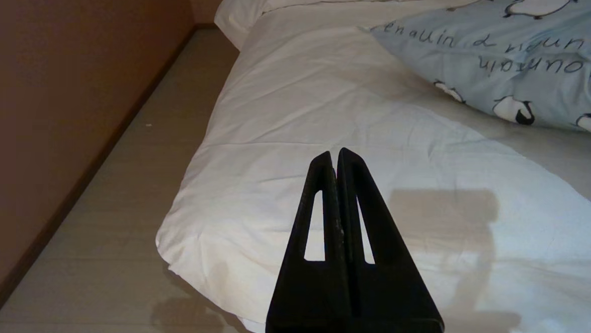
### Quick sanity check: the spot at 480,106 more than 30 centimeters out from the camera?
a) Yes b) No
a) Yes

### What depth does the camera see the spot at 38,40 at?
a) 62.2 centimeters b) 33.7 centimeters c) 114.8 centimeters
c) 114.8 centimeters

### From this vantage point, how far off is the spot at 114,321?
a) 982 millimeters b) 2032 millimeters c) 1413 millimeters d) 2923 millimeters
a) 982 millimeters

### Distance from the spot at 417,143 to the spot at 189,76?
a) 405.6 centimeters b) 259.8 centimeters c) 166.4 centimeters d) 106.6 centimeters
c) 166.4 centimeters

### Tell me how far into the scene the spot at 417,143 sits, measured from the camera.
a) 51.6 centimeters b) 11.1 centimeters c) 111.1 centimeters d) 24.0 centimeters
a) 51.6 centimeters

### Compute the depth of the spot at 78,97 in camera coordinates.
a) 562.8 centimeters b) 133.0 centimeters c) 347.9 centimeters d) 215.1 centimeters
b) 133.0 centimeters

